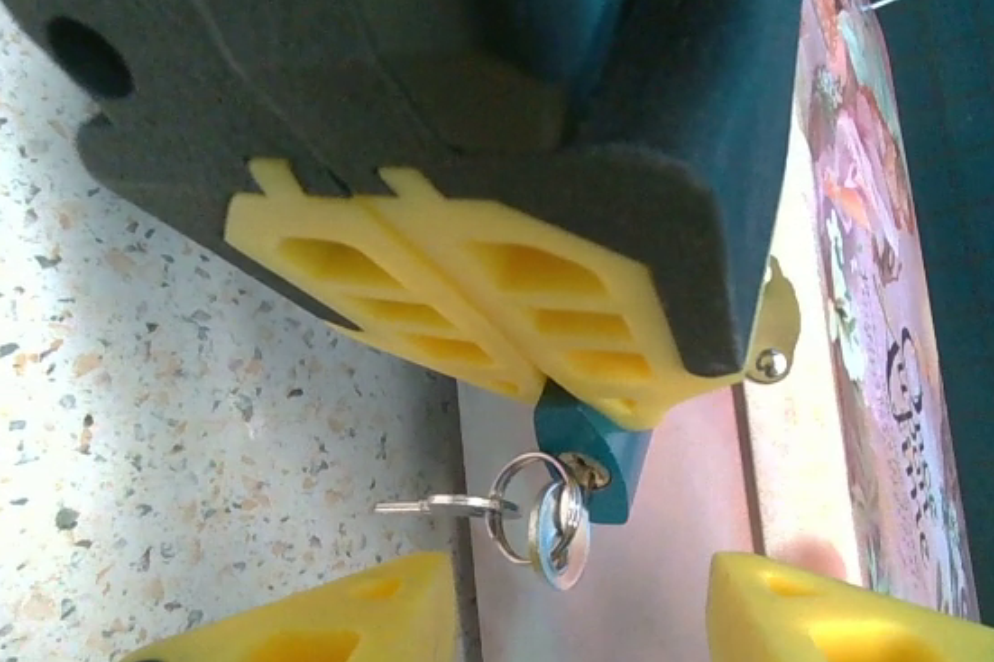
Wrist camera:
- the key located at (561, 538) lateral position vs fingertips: left 0.1 inches
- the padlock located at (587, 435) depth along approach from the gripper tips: 0.4 inches
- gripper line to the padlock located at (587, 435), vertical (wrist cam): up 0.7 inches
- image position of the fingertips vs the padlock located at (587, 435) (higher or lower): lower
